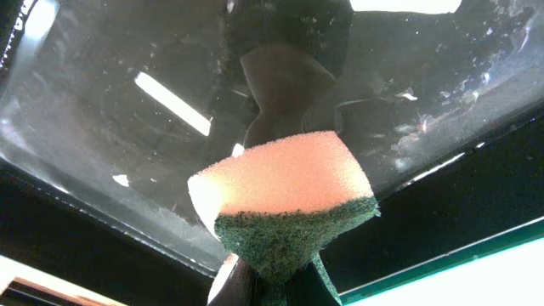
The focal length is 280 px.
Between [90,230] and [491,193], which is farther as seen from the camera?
[90,230]

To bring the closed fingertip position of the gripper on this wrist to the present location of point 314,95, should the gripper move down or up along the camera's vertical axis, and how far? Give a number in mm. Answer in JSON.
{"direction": "up", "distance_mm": 59}

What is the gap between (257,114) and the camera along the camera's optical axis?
0.412 feet

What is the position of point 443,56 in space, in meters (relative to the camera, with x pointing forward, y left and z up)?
(0.106, -0.066, 0.038)

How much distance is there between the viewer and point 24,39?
0.362 feet

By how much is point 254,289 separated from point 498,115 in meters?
0.126

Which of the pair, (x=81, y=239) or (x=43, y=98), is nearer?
(x=43, y=98)

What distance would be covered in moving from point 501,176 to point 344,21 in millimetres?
92

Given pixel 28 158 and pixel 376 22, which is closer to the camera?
pixel 376 22

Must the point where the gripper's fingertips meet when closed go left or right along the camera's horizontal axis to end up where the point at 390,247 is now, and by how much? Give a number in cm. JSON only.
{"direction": "right", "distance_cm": 5.9}

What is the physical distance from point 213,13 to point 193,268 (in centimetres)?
17.3

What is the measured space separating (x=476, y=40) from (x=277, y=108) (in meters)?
0.080

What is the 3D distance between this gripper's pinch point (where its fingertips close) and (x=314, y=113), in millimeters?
62

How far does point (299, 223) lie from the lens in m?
0.069

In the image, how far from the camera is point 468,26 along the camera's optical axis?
99mm

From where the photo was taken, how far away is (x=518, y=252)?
0.167m

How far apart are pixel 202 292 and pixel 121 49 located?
0.553 ft

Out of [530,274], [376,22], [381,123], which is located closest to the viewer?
[376,22]

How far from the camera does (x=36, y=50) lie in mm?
113

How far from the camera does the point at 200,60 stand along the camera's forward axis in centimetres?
11.2

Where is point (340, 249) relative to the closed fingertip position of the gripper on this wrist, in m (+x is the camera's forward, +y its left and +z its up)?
(0.061, -0.039, -0.020)

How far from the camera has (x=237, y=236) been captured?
69 millimetres

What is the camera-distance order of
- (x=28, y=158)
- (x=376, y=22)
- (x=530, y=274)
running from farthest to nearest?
(x=530, y=274) > (x=28, y=158) > (x=376, y=22)

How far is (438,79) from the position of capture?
111 millimetres

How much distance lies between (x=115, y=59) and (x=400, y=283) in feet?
0.708

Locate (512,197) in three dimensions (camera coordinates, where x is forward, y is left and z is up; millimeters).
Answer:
(108, -95, -17)

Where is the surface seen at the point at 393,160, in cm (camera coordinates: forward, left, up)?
(13.7, -6.0, -0.3)
